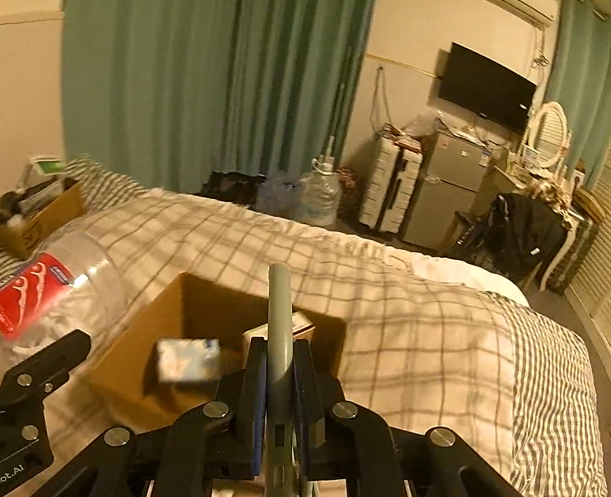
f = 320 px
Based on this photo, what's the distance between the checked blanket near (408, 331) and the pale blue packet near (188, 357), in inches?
Just about 11.9 inches.
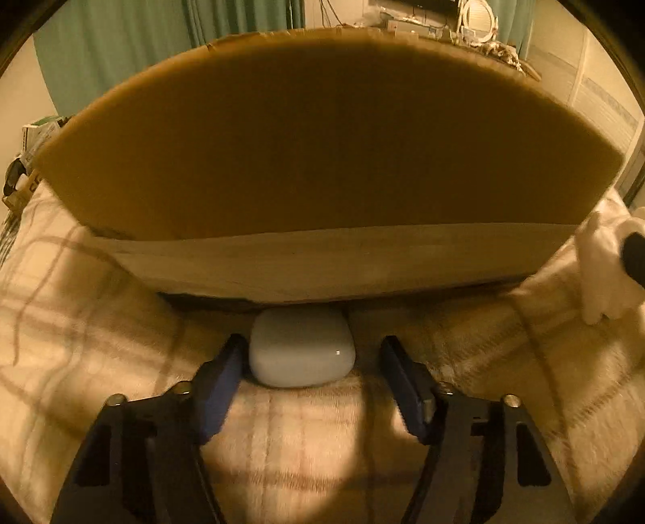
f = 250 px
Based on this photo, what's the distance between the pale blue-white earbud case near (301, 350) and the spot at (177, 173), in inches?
Just about 3.1 inches.
